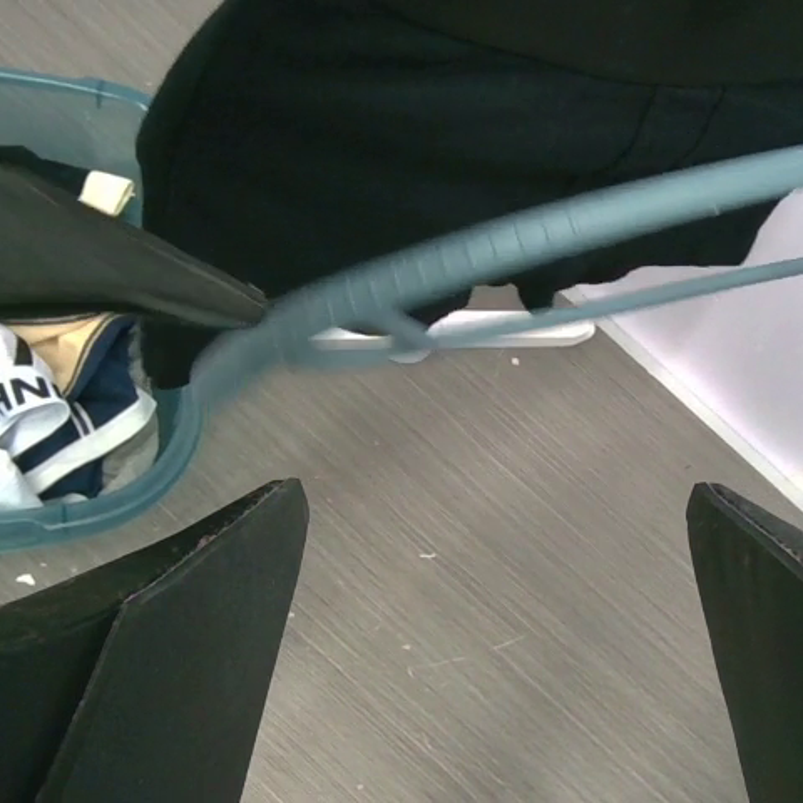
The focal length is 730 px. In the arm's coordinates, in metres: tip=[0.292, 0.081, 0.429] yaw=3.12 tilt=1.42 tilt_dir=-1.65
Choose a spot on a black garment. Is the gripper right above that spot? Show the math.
Black garment: at (350, 132)
Spot straight below the gripper: (269, 734)
Gap right in the picture ≈ -0.038 m, ignoring height (the point only appears right of the landing spot because of the viewpoint)
Gap up in the picture ≈ 0.130 m
Picture right, in the arm's axes = (cos(yaw), sin(yaw)) = (cos(3.12), sin(3.12)) = (-1.000, 0.022)
Picture up, in the arm's axes = (-sin(yaw), cos(yaw)) = (-0.022, -1.000)
Move = gap right · picture right + gap up · picture up = -0.038 · (-1.000, 0.022) + 0.130 · (-0.022, -1.000) = (0.035, -0.131) m
Goal = tip + move = (0.292, 0.081) + (0.035, -0.131) = (0.327, -0.050) m
Length of the move = √(0.035² + (-0.131)²) = 0.136 m
Lined up (within 0.02 m)? 0.136 ≥ 0.02, so no
